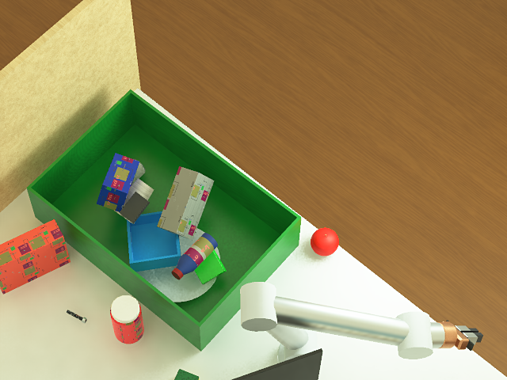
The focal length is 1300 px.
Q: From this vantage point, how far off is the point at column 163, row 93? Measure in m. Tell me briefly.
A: Depth: 4.46 metres.
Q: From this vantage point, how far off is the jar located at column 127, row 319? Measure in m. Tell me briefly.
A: Depth: 3.24 metres.
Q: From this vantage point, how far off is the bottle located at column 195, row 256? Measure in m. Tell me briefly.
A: Depth: 3.34 metres.
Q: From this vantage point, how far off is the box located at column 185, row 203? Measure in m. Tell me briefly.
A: Depth: 3.37 metres.
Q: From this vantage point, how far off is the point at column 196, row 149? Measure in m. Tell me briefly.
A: Depth: 3.50 metres.
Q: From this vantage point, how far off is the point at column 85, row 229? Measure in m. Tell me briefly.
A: Depth: 3.52 metres.
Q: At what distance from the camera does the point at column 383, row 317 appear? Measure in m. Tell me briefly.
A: 3.10 metres, roughly.
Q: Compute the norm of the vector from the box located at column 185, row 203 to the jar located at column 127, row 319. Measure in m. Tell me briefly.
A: 0.35 metres or so.
